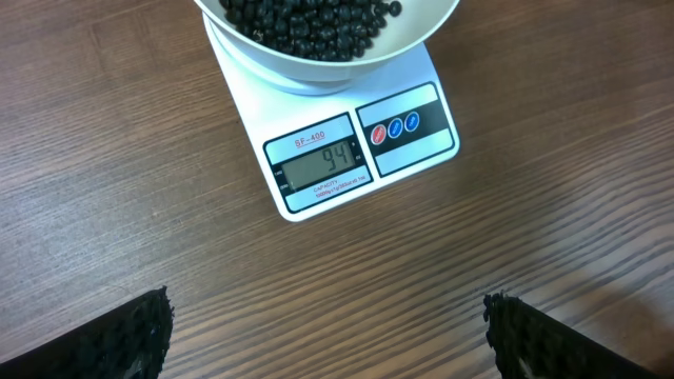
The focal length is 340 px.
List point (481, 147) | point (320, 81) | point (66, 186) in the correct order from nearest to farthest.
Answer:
point (320, 81) → point (66, 186) → point (481, 147)

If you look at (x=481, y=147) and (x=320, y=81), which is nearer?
(x=320, y=81)

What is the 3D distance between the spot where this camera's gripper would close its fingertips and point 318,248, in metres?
0.17

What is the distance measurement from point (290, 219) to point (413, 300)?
119mm

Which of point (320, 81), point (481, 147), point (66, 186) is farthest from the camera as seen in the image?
point (481, 147)

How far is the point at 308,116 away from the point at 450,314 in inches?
7.64

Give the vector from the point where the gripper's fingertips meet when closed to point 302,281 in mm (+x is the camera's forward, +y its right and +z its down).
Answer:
(166, -26, 36)

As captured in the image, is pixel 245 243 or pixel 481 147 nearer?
pixel 245 243

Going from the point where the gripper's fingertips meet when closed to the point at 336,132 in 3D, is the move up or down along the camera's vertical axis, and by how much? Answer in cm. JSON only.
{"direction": "up", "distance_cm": 7.6}

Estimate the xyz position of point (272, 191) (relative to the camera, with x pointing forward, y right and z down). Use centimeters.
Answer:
(24.4, -4.7, 0.1)

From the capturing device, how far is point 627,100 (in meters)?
0.32

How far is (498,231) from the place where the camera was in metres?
0.29

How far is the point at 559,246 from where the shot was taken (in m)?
0.30

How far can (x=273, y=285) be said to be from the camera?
0.26 m

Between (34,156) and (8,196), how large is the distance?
0.03 meters

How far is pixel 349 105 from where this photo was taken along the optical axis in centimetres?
25.2

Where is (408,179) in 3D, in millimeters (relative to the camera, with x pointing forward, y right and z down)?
(280, 57, -9)

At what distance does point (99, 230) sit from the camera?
241 mm

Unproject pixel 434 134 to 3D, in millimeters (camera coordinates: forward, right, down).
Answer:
(266, 75, -44)

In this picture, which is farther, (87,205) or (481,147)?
(481,147)

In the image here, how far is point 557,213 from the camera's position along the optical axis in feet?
0.98

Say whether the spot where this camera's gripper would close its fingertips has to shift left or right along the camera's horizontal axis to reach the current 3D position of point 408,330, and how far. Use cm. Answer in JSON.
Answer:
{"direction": "right", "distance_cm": 5.6}

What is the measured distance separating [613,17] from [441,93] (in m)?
0.21

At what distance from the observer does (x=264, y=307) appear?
25.6cm

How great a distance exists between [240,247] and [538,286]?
9.89 inches

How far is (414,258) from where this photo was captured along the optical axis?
276 millimetres

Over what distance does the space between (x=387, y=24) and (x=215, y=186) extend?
17.1cm
